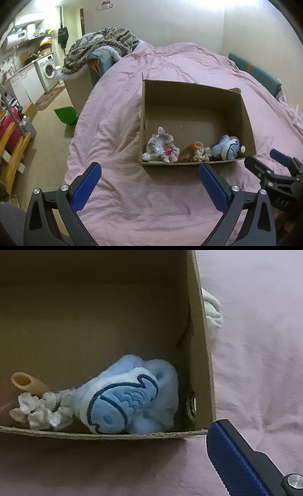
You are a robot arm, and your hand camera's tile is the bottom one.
What's the spatial distance between the blue fish plush at (121, 398) and the cardboard box at (200, 318)?
A) 5.3 cm B) 3.4 cm C) 8.3 cm
C)
Depth check: which is nearer the camera, the blue fish plush at (121, 398) or the surface at (50, 275)?
A) the surface at (50, 275) B) the blue fish plush at (121, 398)
B)
What is the depth value of the cardboard box at (200, 318)?
A) 43.6 cm B) 20.7 cm C) 91.7 cm D) 9.8 cm
B)
What distance is the surface at (277, 448) from the camera at?
A) 25.1 cm B) 50.3 cm
A)
How far away from the viewer does the surface at (22, 437) sit?
A) 51.5 cm B) 24.5 cm
B)
